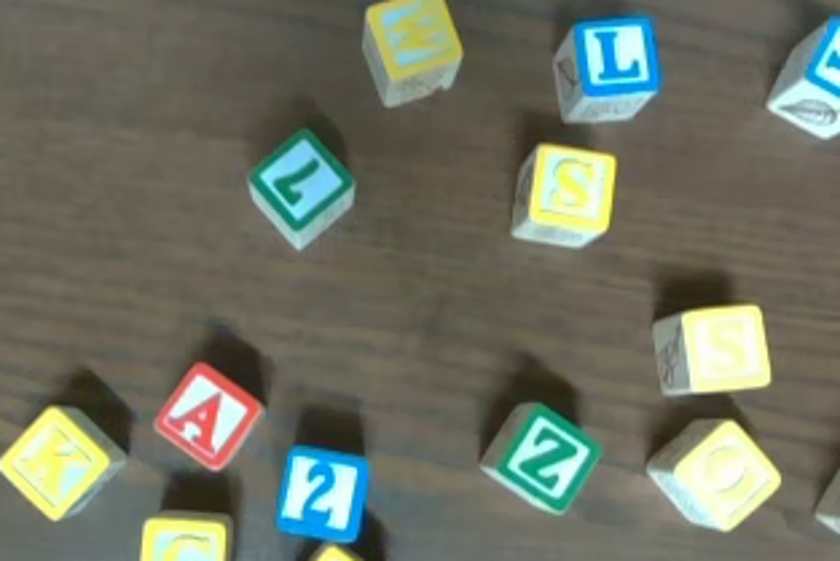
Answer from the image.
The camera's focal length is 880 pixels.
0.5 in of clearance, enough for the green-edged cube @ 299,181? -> No
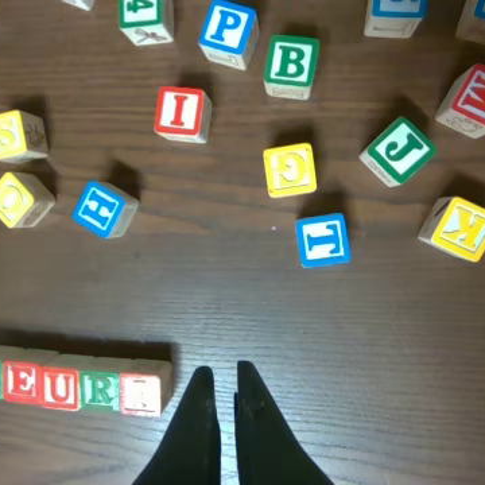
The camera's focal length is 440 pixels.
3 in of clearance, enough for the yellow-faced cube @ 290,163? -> Yes
